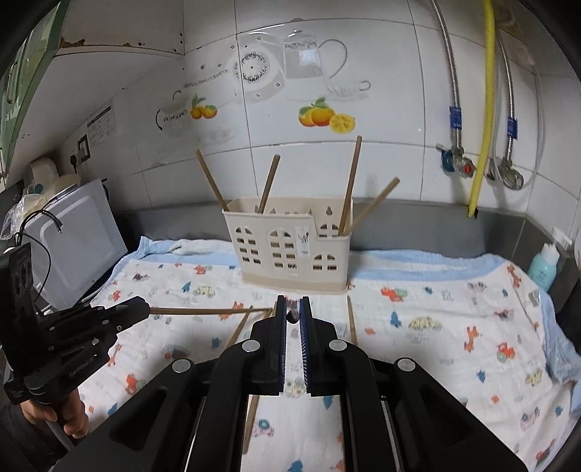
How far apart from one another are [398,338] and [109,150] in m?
0.834

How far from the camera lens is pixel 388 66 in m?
0.264

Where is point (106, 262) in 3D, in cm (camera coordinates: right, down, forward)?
(-51.4, 4.3, 46.9)

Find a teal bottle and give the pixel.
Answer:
(543, 265)

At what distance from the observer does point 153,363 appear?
0.259m

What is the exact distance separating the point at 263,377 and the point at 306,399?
20.0 cm

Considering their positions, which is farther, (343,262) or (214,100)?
(214,100)

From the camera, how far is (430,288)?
0.335 m

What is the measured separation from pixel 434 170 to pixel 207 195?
48.6cm

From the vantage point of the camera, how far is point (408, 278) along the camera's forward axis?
0.366 meters

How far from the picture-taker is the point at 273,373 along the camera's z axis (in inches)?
2.72

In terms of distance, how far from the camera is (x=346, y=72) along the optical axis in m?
0.289

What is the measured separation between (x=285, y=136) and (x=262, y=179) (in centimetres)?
10.1

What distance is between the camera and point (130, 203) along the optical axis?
1.803 feet

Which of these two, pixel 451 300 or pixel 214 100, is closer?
pixel 451 300

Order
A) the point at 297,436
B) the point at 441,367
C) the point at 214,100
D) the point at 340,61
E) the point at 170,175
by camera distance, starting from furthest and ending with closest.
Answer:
the point at 170,175 → the point at 214,100 → the point at 340,61 → the point at 441,367 → the point at 297,436

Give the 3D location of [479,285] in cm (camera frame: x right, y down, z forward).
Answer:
(36.5, 7.5, 31.0)

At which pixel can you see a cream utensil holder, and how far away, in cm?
[291,251], 33.4 cm

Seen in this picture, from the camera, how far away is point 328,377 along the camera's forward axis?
68 mm

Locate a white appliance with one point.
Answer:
(76, 236)
